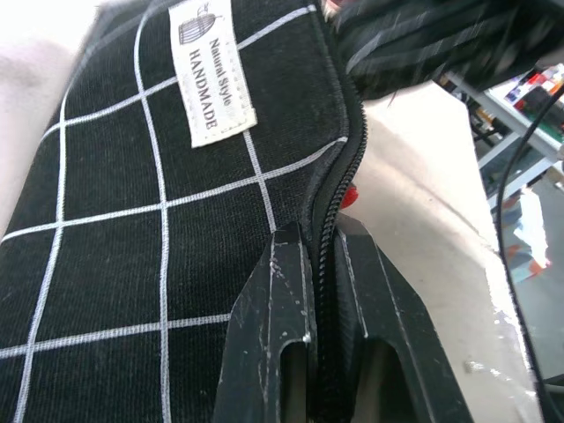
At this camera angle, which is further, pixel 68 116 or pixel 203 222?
pixel 68 116

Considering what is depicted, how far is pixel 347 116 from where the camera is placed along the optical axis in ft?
0.347

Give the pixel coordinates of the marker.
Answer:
(350, 196)

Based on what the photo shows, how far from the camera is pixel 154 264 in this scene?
0.110 m

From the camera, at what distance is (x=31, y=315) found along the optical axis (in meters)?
0.103

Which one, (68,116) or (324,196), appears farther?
(68,116)

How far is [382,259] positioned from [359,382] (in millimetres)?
24

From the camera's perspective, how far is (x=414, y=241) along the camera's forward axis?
0.730ft

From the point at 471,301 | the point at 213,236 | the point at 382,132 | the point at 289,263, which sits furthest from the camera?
the point at 382,132

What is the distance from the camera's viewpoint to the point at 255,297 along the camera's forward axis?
65 millimetres

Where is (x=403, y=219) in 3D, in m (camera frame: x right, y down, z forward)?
(0.079, 0.004, 0.231)

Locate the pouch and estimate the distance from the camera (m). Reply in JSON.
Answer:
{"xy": [158, 203], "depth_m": 0.123}

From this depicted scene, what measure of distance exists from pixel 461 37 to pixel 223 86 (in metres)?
0.081

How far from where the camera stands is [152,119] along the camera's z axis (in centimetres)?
13.8

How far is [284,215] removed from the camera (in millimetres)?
101

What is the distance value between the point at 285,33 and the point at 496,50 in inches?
2.76

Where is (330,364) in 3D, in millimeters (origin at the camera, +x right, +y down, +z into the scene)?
(9, 29, 68)

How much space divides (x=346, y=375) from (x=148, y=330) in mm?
60

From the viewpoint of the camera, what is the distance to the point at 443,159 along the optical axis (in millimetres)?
331
